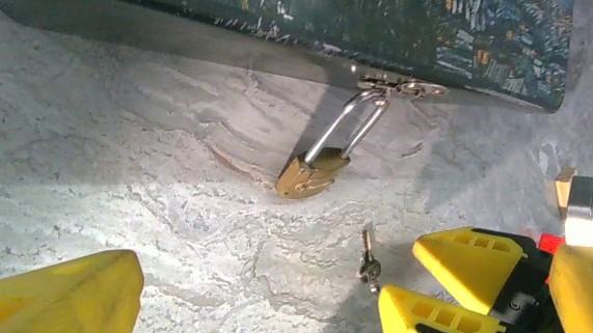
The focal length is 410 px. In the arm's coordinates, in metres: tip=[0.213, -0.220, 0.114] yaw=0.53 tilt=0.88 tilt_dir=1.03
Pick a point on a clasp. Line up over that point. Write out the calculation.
Clasp: pixel (400, 87)
Going straight down, the gripper lands at: (158, 190)
Gap right in the picture ≈ 0.060 m
Gap up in the picture ≈ 0.041 m
Picture right, in the arm's axes = (cos(yaw), sin(yaw)) = (cos(0.53), sin(0.53)) = (0.863, 0.506)
Picture up, in the arm's axes = (-sin(yaw), cos(yaw)) = (-0.506, 0.863)
Move = gap right × picture right + gap up × picture up = 0.060 × (0.863, 0.506) + 0.041 × (-0.506, 0.863) = (0.031, 0.066) m
Target = tip + move = (0.213, -0.220) + (0.031, 0.066) = (0.244, -0.154) m
Distance to move = √(0.031² + 0.066²) = 0.073 m
Lined up already (within 0.02 m)? 0.073 ≥ 0.02, so no
